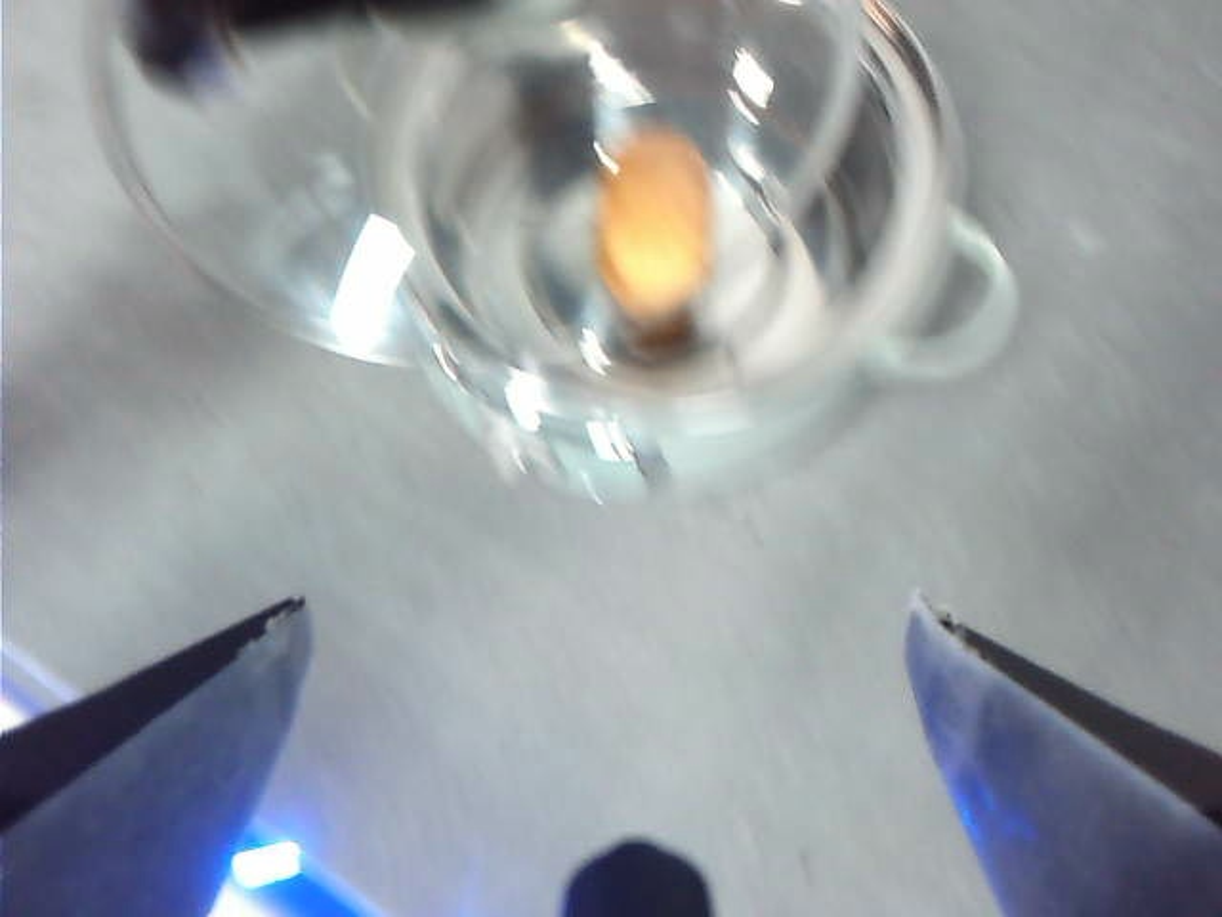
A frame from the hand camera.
Question: Tell me if the tan potato at (653, 224) would slide into a 0.085 m opening without touching the sides. (yes/no)
Answer: Yes.

Question: Please compare the tan potato at (653, 224) and the lid at (231, 191) and say which is nearer to the camera.
Answer: The tan potato.

Question: Quick check: how far is the tan potato at (653, 224) from the pot at (936, 325)?
Answer: ~0.185 m.

